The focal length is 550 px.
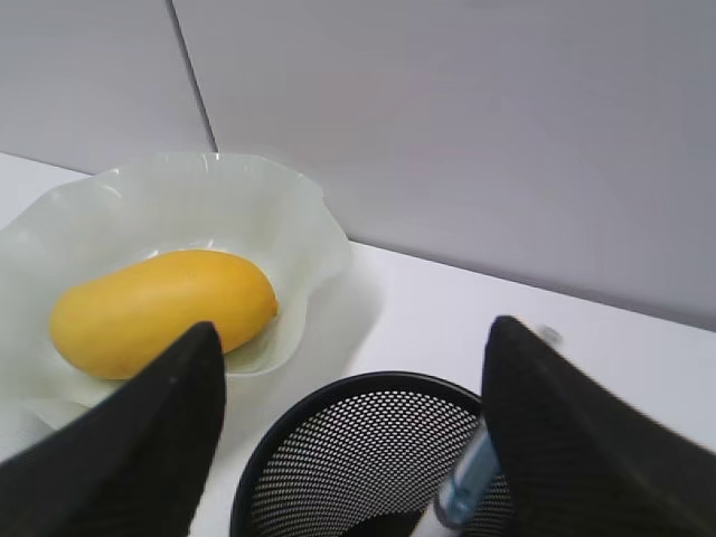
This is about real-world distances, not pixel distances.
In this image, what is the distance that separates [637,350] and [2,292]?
34.9cm

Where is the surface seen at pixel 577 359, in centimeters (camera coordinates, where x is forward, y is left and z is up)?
(27.0, -10.6, -5.5)

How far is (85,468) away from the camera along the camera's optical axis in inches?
2.73

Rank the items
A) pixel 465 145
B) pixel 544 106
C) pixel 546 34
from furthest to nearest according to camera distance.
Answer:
pixel 465 145 → pixel 544 106 → pixel 546 34

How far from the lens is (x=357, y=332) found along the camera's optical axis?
298 mm

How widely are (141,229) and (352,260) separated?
14.8 centimetres

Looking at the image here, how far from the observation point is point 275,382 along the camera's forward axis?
0.28 metres

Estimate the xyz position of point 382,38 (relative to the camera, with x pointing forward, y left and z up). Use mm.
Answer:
(269, -11, 102)

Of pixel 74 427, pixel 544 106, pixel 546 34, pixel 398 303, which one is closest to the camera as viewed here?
pixel 74 427

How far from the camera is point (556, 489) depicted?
0.09 metres

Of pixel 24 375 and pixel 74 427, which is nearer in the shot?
pixel 74 427

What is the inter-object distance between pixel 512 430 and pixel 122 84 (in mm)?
371

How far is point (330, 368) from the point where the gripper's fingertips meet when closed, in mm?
167

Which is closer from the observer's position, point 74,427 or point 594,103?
point 74,427

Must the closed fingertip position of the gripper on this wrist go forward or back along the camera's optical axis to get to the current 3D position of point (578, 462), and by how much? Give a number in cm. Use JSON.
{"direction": "back", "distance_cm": 4.4}

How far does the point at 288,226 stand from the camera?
0.35 metres

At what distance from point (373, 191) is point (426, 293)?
0.236 ft

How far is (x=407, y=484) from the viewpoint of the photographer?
0.691 ft

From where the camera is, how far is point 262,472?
0.18 m

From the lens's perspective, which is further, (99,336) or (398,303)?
(398,303)

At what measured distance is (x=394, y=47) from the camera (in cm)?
26.9

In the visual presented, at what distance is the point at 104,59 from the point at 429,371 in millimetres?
299

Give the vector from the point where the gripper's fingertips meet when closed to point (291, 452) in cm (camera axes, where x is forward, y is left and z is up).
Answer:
(7.1, 2.3, -4.6)

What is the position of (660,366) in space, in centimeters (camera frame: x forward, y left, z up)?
(26.3, -14.3, -5.6)

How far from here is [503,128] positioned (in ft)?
0.89

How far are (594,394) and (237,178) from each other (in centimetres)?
31.4

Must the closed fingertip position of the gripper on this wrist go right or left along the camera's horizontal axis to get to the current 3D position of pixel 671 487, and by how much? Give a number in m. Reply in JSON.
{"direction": "right", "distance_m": 0.037}
